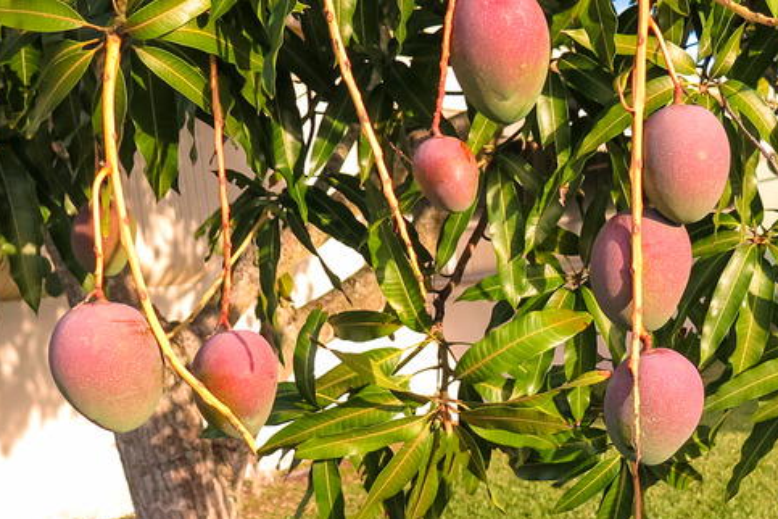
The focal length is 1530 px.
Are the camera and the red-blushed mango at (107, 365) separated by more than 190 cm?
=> No
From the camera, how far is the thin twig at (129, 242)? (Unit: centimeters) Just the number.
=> 104.5
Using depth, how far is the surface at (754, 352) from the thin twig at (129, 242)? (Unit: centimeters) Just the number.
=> 86.8
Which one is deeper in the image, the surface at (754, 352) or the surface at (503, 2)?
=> surface at (754, 352)
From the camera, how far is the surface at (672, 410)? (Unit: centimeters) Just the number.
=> 111.5
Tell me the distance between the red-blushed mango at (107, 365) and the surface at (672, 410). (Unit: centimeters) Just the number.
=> 42.9
